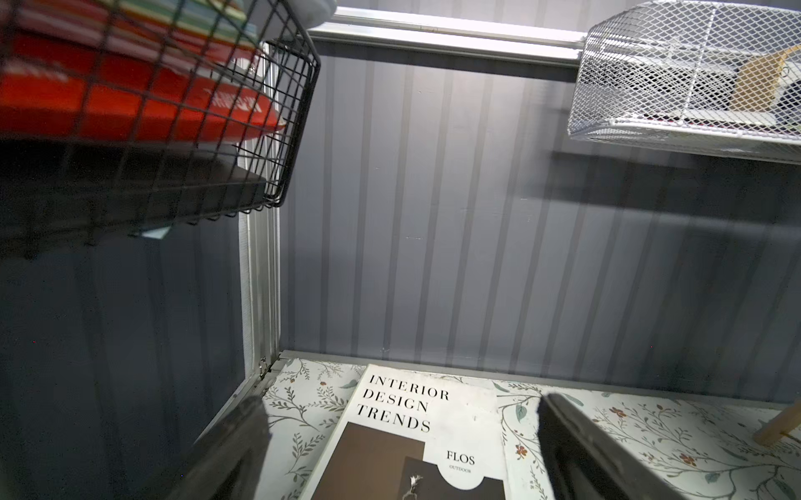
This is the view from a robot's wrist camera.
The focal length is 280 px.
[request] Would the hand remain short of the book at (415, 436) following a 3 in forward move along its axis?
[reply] yes
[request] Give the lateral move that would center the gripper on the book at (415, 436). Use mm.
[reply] right 16
